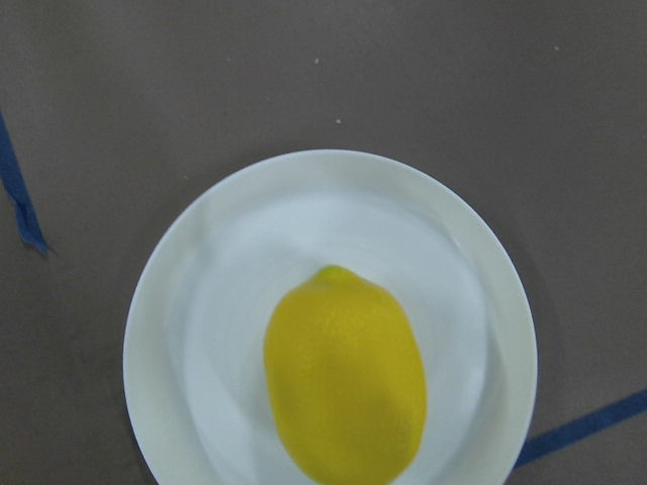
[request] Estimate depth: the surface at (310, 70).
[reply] 23.7 cm
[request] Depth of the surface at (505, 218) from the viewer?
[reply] 23.4 cm
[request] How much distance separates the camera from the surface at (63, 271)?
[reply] 22.0 cm
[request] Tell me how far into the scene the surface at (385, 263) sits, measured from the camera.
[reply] 22.5 cm
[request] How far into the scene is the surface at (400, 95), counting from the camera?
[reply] 23.8 cm
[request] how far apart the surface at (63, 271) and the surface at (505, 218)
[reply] 21.5 cm
